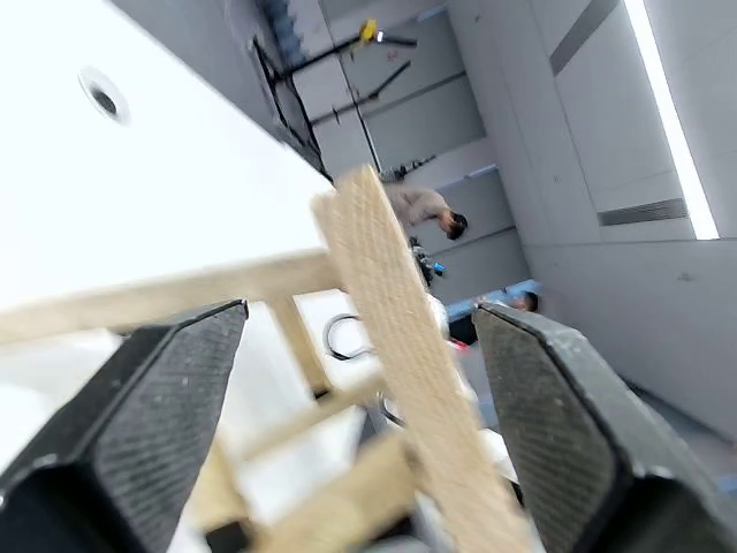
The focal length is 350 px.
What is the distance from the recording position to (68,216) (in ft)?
0.918

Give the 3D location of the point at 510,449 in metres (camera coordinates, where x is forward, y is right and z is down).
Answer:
(0.082, 0.033, 0.036)

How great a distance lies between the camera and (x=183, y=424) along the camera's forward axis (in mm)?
70

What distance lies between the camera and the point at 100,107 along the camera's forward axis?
0.354 meters

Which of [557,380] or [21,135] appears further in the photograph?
[21,135]

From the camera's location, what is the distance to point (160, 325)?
0.230 ft

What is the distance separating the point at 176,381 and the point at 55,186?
31.8 cm

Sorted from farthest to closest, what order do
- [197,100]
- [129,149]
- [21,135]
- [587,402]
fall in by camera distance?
[197,100] → [129,149] → [21,135] → [587,402]

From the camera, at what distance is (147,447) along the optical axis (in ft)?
0.195

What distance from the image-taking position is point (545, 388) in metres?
0.066

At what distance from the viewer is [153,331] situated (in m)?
0.068

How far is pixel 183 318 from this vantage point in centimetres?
7.4

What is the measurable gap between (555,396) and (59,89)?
0.451m

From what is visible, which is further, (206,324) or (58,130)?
(58,130)

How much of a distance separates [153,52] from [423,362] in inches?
23.84

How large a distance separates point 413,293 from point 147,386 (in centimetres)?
9.0

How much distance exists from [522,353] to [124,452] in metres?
0.074

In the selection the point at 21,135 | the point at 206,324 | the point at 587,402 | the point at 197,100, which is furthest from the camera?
the point at 197,100

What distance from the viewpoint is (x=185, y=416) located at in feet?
0.234

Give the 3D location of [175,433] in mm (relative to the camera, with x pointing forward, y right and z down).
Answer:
(68, -38, 27)

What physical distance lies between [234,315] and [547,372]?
78mm

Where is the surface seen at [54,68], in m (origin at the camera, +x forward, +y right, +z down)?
(0.312, -0.290, -0.208)

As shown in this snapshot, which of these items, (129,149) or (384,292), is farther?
(129,149)
